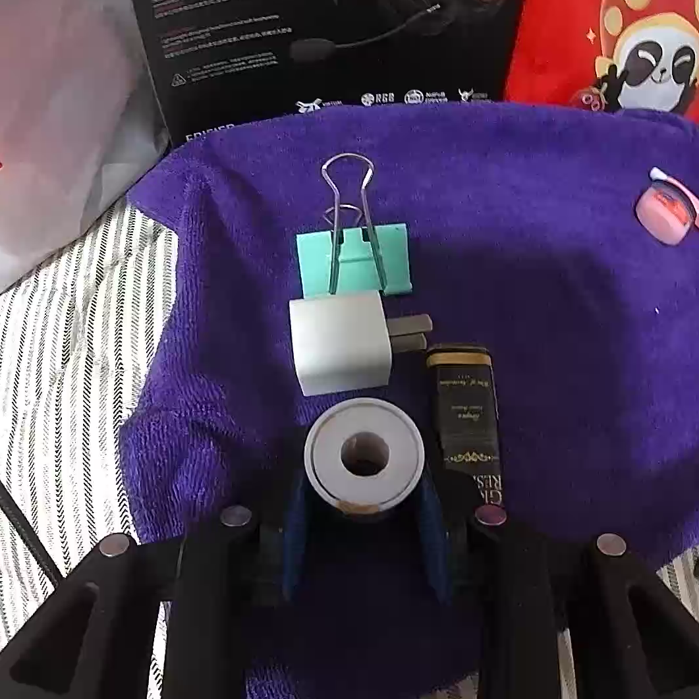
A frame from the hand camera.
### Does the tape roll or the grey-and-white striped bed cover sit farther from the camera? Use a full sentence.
From the camera's viewpoint, the farther of the tape roll and the grey-and-white striped bed cover is the grey-and-white striped bed cover.

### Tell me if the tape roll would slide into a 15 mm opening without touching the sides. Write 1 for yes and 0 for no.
0

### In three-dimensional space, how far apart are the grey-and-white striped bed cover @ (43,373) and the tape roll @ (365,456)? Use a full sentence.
Going straight from the grey-and-white striped bed cover @ (43,373) to the tape roll @ (365,456) covers 151 mm.

